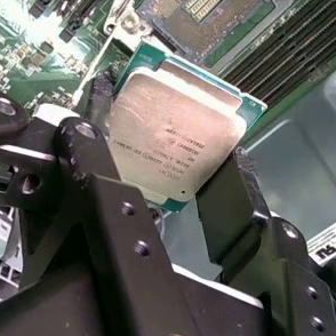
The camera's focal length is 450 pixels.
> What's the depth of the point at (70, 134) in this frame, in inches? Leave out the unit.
4.4
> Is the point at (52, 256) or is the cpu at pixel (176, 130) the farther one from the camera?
cpu at pixel (176, 130)
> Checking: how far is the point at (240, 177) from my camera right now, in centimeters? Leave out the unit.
14.3
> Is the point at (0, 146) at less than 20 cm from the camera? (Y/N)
Y
